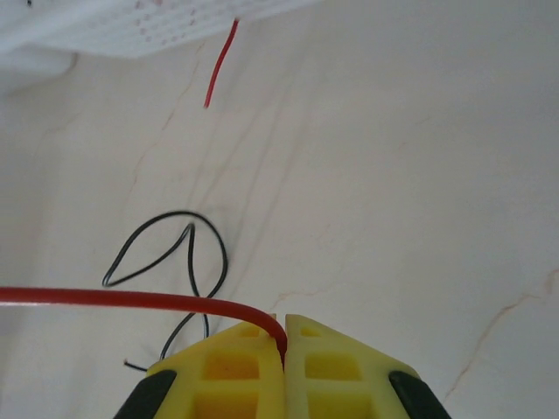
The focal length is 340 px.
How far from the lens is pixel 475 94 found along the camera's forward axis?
6.72 inches

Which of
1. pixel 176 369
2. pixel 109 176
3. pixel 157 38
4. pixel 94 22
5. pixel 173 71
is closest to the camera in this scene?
pixel 176 369

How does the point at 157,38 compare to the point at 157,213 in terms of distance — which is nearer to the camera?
the point at 157,38

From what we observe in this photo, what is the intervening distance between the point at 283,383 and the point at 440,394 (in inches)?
6.08

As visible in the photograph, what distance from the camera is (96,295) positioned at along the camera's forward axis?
2.58 inches

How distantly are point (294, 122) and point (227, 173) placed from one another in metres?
0.06

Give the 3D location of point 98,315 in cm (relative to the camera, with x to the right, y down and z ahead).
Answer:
(-16.4, 9.6, 30.8)

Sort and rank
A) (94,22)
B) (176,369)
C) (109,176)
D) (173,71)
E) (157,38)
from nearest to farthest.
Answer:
(176,369) < (94,22) < (157,38) < (173,71) < (109,176)

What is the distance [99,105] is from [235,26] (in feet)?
0.57

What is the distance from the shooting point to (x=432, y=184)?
7.06 inches

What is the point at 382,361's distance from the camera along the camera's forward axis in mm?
67

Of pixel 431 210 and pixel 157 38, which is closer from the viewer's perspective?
pixel 431 210

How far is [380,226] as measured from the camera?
0.628ft

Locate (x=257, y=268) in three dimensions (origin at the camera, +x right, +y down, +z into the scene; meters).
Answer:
(-0.015, 0.040, 0.229)

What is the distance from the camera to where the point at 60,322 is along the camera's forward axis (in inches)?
13.27

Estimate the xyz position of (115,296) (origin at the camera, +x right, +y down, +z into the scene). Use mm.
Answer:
(-32, 17, 66)

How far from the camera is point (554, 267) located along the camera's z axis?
15.4cm

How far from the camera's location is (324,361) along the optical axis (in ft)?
0.24

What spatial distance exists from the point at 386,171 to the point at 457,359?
103 mm

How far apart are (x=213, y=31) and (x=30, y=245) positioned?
30.7 centimetres

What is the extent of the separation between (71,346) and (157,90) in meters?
0.26

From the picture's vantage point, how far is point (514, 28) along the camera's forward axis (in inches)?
6.43

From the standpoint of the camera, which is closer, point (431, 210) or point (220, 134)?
point (431, 210)
